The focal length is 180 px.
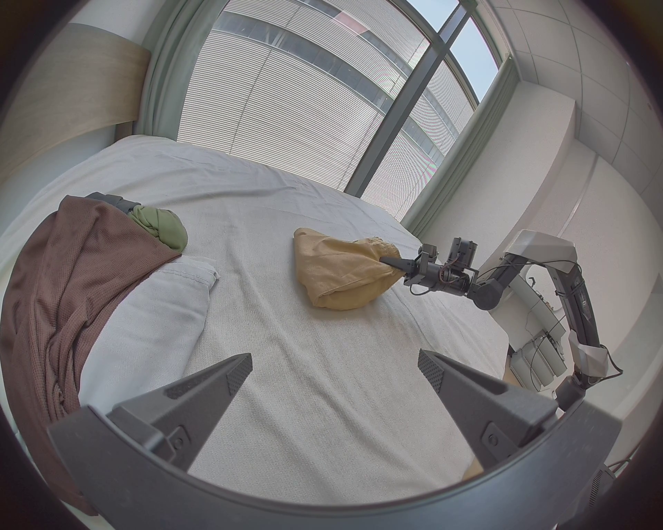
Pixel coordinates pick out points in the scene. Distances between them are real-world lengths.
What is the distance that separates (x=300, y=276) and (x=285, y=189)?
1.769 ft

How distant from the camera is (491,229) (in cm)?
142.5

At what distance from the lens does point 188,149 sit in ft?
2.02

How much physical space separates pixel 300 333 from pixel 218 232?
0.874 feet

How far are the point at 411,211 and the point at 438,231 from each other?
0.45 metres

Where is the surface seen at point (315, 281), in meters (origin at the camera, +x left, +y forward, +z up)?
(0.029, 0.312, -0.028)

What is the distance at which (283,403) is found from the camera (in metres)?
0.17

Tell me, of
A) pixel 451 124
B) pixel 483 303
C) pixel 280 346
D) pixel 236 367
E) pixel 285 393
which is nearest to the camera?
pixel 236 367

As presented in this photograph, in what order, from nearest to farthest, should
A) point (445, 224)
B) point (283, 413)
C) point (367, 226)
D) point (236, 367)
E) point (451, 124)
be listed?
point (236, 367)
point (283, 413)
point (367, 226)
point (451, 124)
point (445, 224)

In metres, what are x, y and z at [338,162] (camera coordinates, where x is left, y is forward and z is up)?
(-0.053, 1.274, 0.810)

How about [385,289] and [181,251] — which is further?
[385,289]

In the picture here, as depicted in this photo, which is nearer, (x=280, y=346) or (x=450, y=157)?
(x=280, y=346)

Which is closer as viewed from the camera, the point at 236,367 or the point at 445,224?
the point at 236,367

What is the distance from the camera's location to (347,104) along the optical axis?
3.222 ft

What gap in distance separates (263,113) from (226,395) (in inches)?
51.61

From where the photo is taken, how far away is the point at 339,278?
0.32 metres

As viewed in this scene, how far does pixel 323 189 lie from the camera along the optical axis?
1.08 meters

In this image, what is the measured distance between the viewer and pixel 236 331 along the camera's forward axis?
0.21m

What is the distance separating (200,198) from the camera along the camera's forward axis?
0.38 metres

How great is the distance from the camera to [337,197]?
107.5 cm

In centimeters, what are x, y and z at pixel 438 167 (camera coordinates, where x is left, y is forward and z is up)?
(-107.1, 148.6, 98.1)

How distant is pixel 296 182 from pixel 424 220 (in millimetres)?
1494

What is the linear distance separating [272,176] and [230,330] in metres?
0.82
